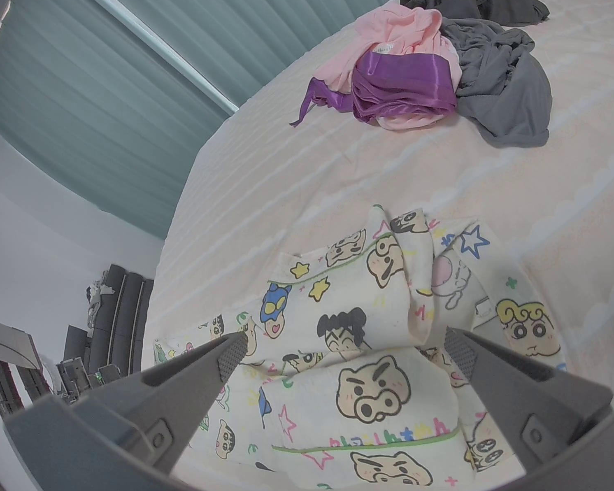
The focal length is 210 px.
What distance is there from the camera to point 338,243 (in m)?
0.221

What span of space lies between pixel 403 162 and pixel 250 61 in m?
1.496

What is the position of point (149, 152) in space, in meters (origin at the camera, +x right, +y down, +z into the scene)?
(-1.315, -0.714, 1.457)

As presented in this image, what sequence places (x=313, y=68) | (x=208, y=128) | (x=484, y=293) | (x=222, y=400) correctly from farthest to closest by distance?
(x=208, y=128) > (x=313, y=68) > (x=222, y=400) > (x=484, y=293)

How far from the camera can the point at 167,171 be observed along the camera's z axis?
1642 millimetres

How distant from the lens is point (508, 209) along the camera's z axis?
123mm

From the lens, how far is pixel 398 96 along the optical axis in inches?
7.67

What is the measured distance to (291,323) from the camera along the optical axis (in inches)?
7.53

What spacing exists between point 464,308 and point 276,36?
165.0 centimetres

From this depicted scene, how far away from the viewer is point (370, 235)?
186 mm

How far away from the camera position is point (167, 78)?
1.062 metres

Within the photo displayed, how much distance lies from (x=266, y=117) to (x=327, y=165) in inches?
18.14

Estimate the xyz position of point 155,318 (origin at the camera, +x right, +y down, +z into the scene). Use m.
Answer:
(-0.446, 0.214, 0.550)

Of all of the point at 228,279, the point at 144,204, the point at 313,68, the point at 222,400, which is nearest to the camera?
the point at 222,400

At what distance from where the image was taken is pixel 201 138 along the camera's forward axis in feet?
4.864

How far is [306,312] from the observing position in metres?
0.183

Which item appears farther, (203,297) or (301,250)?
(203,297)

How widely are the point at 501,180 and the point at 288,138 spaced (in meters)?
0.403

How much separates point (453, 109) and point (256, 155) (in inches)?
17.69

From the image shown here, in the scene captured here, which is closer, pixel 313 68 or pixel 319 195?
pixel 319 195

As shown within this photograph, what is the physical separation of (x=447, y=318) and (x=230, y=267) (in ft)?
1.057

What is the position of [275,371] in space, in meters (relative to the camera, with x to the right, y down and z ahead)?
(-0.035, 0.126, 0.199)

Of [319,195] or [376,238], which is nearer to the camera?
[376,238]
